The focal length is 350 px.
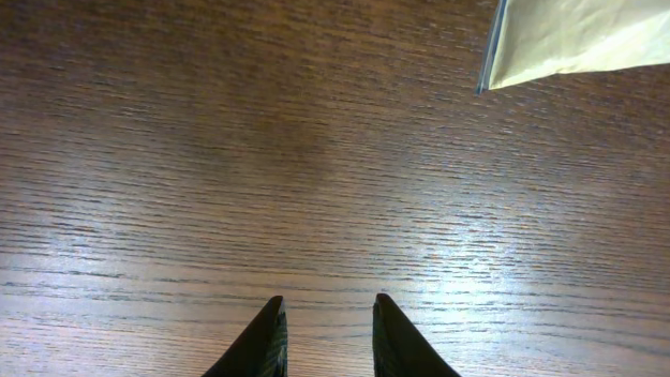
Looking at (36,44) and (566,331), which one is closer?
(36,44)

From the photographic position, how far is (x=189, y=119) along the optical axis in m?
0.10

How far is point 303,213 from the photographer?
11.7 cm

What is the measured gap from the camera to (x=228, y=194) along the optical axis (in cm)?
11.3

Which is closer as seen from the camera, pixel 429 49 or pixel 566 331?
pixel 429 49

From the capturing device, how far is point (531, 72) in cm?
9.9

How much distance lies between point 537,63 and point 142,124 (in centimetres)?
11.5

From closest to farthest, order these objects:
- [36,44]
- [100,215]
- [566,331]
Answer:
[36,44] < [100,215] < [566,331]

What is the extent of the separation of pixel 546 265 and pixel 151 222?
0.473ft

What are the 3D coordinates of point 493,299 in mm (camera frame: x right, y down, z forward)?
(63, 44, 139)

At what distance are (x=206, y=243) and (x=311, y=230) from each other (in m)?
0.04

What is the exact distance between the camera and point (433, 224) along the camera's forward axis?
12.1 cm

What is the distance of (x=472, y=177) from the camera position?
114 millimetres

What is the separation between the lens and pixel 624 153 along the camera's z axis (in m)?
0.11

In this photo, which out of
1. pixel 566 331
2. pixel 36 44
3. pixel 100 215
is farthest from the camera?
pixel 566 331

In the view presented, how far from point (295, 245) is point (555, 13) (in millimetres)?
104

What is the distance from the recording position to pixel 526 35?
0.311ft

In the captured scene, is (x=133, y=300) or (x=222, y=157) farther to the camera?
(x=133, y=300)

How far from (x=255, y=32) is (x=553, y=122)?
9.2 centimetres

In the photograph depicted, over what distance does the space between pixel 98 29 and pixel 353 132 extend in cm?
7.3

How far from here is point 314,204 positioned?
116 millimetres

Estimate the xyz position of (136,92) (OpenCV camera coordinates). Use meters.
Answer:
(-0.056, -0.027, 0.097)

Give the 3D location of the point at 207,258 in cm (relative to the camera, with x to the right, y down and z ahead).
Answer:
(-4.6, 2.5, 12.4)
